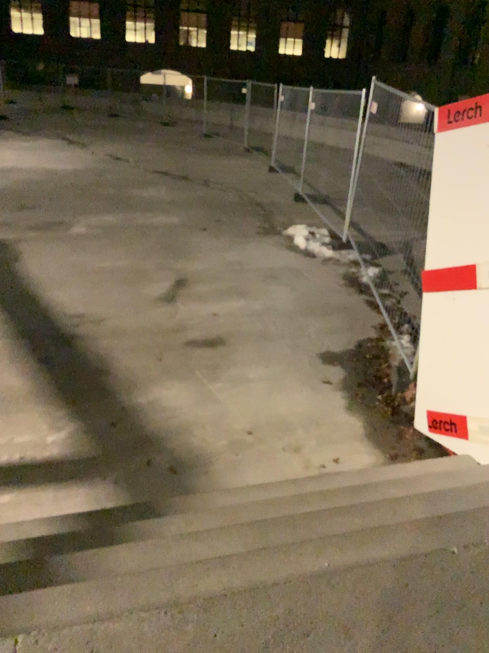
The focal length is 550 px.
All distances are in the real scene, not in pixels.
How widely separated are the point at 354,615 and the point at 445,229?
2.51m

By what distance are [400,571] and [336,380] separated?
8.71 feet

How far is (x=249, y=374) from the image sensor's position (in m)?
4.34

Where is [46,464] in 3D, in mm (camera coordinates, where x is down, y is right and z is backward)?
(860, -1175, -3250)

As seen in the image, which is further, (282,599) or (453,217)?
(453,217)

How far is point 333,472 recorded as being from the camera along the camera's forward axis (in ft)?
10.6

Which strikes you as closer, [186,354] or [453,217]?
[453,217]

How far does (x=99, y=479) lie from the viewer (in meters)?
3.13

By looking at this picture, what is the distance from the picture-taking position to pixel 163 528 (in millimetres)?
2395

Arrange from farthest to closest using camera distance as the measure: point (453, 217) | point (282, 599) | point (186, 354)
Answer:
point (186, 354) > point (453, 217) > point (282, 599)

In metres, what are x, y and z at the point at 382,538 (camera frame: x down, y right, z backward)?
(0.81, 0.51, -2.02)

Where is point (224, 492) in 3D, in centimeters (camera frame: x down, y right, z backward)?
(93, -10, -295)

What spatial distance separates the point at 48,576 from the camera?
76.8 inches

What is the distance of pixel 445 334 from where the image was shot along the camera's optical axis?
3.50 m

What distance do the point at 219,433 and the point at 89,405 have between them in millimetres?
946

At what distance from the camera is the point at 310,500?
2645mm

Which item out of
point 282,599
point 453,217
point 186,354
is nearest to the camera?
point 282,599

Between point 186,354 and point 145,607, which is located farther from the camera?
point 186,354

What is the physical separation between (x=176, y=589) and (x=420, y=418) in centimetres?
236

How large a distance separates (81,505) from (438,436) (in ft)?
7.29

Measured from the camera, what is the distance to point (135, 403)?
12.8 feet

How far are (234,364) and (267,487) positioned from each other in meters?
1.60

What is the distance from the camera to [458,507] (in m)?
2.29
